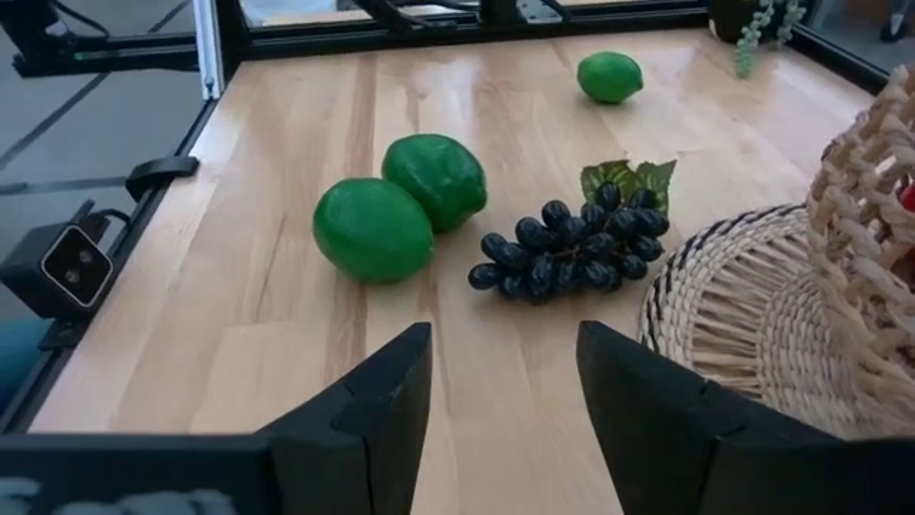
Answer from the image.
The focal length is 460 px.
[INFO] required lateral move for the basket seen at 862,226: right
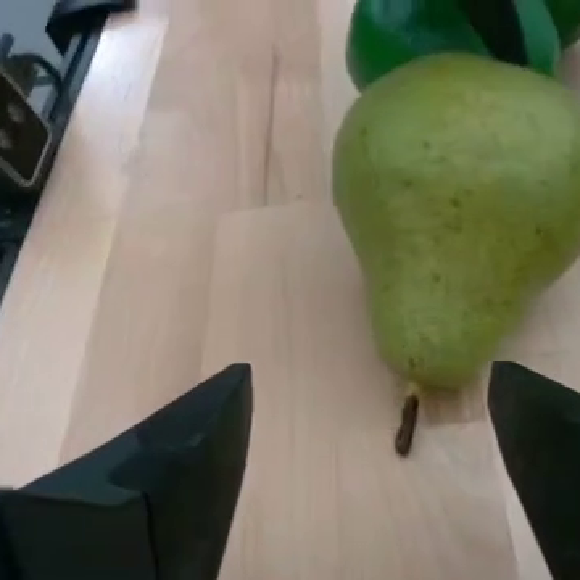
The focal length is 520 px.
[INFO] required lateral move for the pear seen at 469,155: right
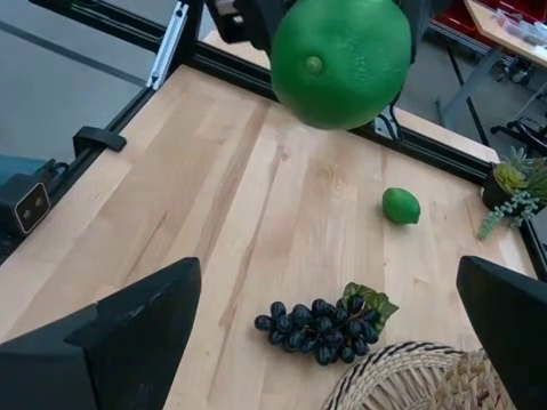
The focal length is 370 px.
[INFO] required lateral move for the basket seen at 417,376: right
